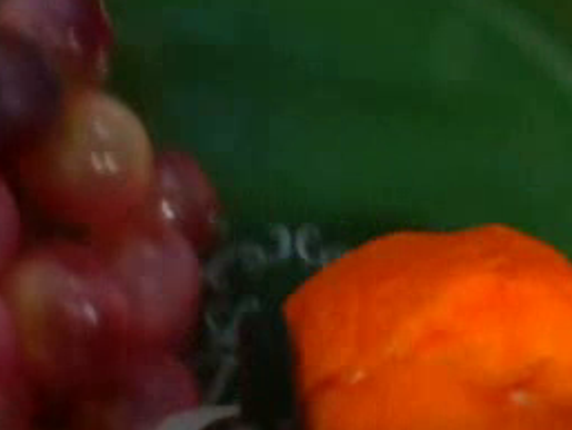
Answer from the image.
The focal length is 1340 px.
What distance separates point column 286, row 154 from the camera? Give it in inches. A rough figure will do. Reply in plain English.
That's 9 inches.
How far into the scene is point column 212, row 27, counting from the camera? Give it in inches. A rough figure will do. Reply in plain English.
The depth is 9 inches.
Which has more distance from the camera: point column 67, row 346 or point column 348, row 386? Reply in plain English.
Probably point column 67, row 346.
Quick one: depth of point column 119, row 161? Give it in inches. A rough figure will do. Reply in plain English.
It's roughly 8 inches from the lens.
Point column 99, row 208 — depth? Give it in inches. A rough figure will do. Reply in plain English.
8 inches or so.
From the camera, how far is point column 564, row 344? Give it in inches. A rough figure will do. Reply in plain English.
About 7 inches from the camera.
